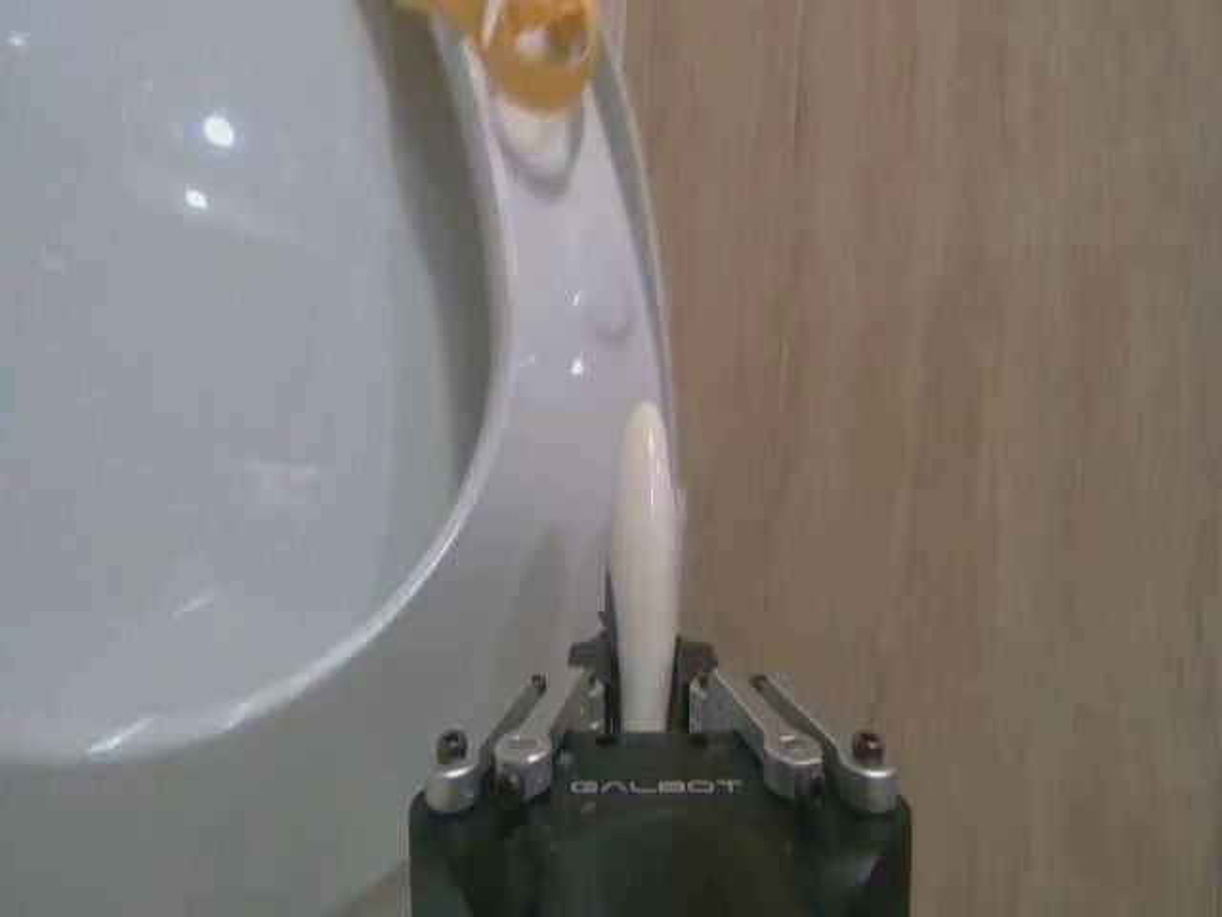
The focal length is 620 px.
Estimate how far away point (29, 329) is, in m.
0.198
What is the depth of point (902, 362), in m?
0.457
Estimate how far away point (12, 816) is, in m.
0.143
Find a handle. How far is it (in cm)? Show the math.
Location: (644, 554)
Opposite edges: (610, 567), (680, 567)
Size in the image = 680 - 610 = 70 px
Real size ≈ 2.0 cm
Distance = focal length * real size / size in the image = 620 * 2.0 / 70 = 17.7 cm
